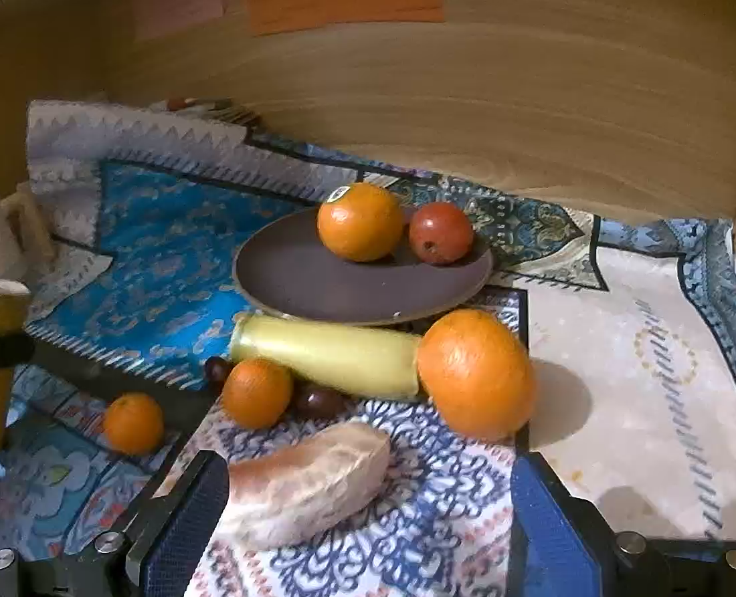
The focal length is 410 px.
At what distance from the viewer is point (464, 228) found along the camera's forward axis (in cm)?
30.0

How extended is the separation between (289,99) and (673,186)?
1.328ft

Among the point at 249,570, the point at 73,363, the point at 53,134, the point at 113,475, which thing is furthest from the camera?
the point at 53,134

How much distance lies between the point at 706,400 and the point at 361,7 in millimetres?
432

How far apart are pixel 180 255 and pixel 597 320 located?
35.5 cm

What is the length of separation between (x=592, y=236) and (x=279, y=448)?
0.323 meters

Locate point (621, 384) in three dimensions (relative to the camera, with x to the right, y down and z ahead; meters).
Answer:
(0.155, 0.048, 0.214)

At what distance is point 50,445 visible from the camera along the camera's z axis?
179 mm

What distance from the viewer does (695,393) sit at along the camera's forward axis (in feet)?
0.661

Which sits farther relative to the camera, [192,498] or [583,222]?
[583,222]

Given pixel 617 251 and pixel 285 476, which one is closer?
pixel 285 476

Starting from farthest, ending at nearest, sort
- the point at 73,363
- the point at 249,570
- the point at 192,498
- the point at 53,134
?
the point at 53,134
the point at 73,363
the point at 249,570
the point at 192,498

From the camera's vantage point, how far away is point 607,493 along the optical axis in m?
0.149

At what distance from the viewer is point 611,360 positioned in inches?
9.09

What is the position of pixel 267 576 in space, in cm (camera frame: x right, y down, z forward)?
(-4.0, 10.8, 13.2)

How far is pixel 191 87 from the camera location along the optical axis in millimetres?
434

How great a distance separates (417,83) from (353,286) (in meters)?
0.218

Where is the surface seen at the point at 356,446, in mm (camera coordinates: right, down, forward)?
(-5, 63, 168)

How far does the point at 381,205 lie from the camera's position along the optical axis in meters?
0.305

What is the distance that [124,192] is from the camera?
1.179 ft

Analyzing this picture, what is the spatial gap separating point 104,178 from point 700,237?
582 millimetres

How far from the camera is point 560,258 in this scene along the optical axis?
13.96 inches

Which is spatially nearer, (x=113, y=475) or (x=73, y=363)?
(x=113, y=475)
